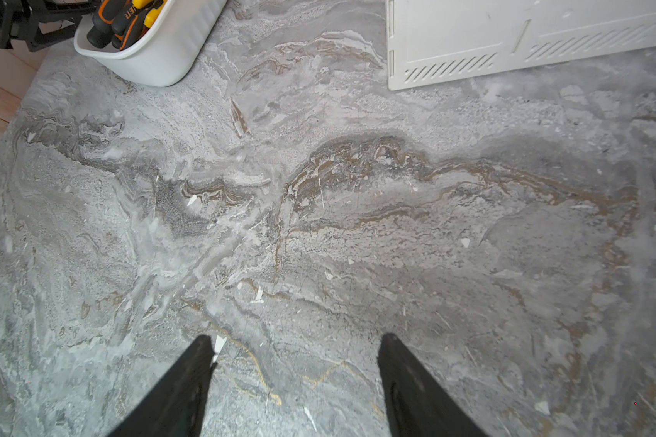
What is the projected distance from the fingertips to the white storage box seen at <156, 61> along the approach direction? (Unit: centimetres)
28 centimetres from the fingertips.
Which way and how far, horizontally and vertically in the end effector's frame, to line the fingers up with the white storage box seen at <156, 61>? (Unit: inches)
You'd move 7 inches left and 4 inches up.
